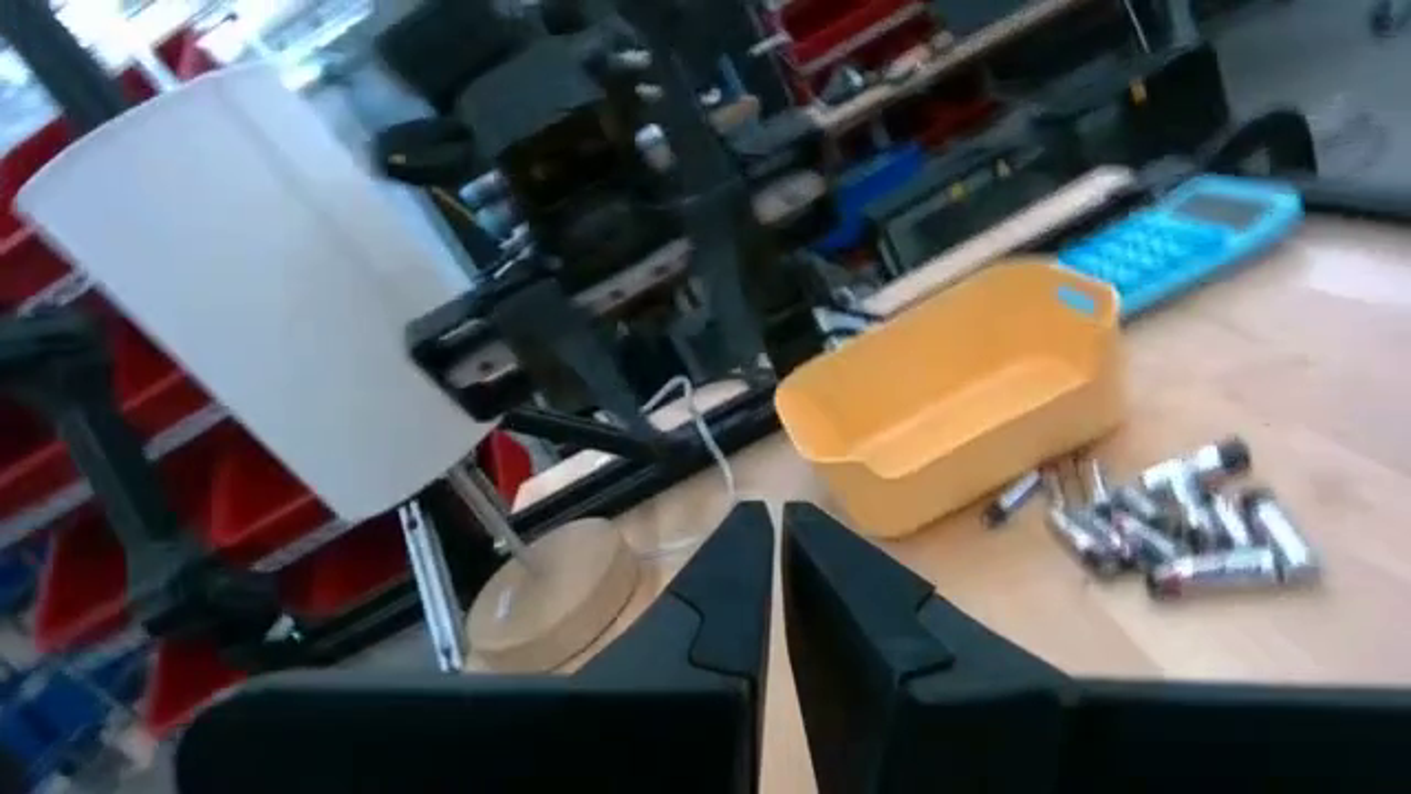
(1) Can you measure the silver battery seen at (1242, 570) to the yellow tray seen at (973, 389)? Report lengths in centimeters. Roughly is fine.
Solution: 22 cm or so.
